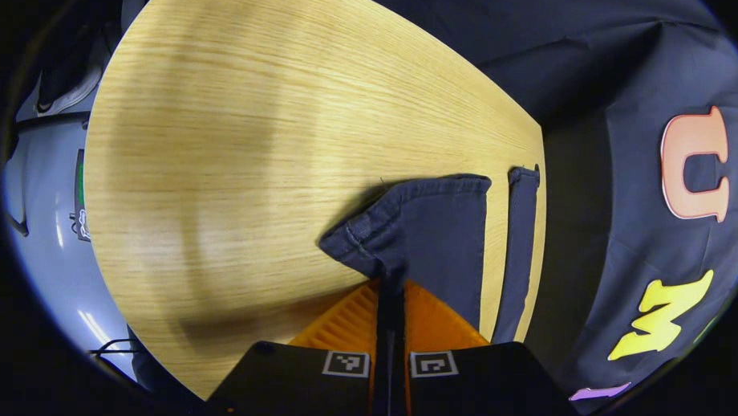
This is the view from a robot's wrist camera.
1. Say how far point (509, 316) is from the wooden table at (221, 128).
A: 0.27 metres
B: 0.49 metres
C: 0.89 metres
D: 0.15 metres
B
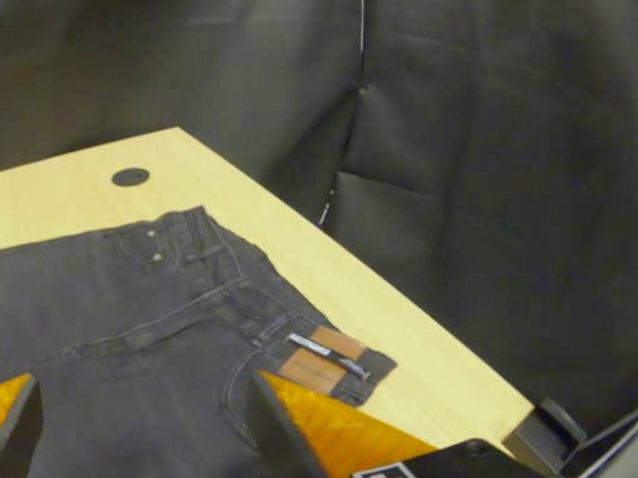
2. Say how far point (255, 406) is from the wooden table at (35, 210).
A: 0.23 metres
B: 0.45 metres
B
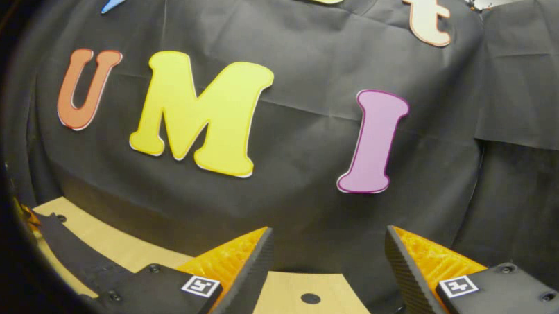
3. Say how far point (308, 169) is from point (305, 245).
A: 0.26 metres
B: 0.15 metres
A
